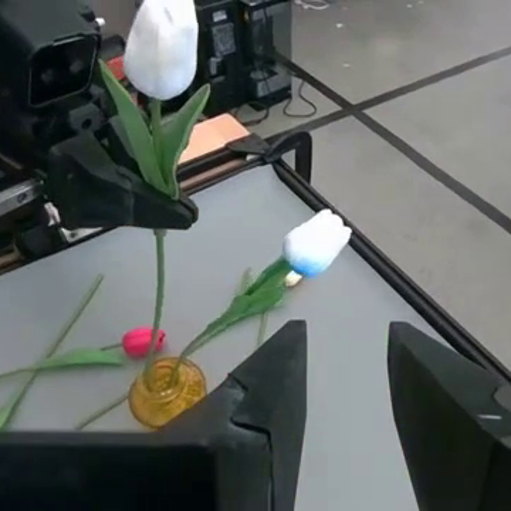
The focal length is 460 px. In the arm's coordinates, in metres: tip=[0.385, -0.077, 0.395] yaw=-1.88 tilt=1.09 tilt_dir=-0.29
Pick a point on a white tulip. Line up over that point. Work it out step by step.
White tulip: at (159, 46)
Spot straight below the gripper: below the picture
Gap right in the picture ≈ -0.073 m
Gap up in the picture ≈ 0.140 m
Picture right, in the arm's axes = (cos(yaw), sin(yaw)) = (cos(-1.88), sin(-1.88)) = (-0.304, -0.953)
Picture up, in the arm's axes = (-sin(yaw), cos(yaw)) = (0.953, -0.304)
Move = gap right * picture right + gap up * picture up = -0.073 * (-0.304, -0.953) + 0.140 * (0.953, -0.304) = (0.156, 0.027) m
Goal = tip + move = (0.385, -0.077) + (0.156, 0.027) = (0.541, -0.050) m
Length of the move = sqrt(0.156^2 + 0.027^2) = 0.158 m
Lined up to begin with (within 0.02 m)? 0.158 >= 0.02, so no
